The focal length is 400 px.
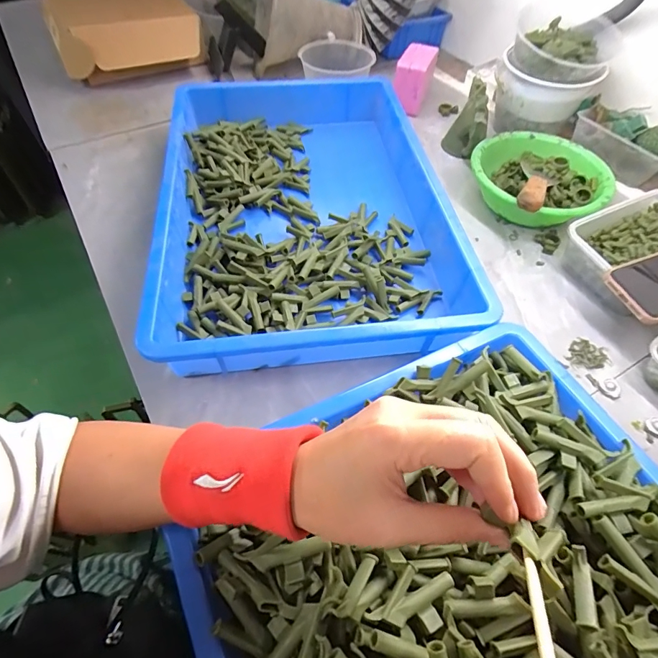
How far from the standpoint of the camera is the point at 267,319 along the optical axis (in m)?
0.49

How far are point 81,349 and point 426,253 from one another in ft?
4.43

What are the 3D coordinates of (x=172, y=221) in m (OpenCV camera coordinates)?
(-0.202, -0.138, 0.517)

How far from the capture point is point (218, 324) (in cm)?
46.3

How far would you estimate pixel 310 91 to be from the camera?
71.8 cm

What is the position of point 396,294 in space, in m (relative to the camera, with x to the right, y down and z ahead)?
(0.086, -0.044, 0.513)

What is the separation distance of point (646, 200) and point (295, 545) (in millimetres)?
673

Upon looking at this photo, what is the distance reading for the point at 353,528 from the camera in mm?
207

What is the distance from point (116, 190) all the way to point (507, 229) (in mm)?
629

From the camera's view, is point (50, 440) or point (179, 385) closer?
point (50, 440)

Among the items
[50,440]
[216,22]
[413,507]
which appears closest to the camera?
[413,507]

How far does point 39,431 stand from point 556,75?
0.82 m

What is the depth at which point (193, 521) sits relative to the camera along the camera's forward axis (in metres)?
0.25

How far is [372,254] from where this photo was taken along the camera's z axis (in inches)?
22.30

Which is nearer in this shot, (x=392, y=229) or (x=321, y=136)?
(x=392, y=229)

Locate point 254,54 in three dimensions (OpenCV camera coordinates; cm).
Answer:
(-16.7, -61.4, 90.2)

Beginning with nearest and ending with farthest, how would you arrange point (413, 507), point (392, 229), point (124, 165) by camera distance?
point (413, 507)
point (392, 229)
point (124, 165)

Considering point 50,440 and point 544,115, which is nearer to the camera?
point 50,440

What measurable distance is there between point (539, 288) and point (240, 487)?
494 millimetres

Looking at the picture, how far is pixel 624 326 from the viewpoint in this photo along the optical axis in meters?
0.52

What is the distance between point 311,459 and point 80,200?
654mm

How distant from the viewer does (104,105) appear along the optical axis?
0.82 meters

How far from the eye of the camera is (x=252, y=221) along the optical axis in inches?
23.84
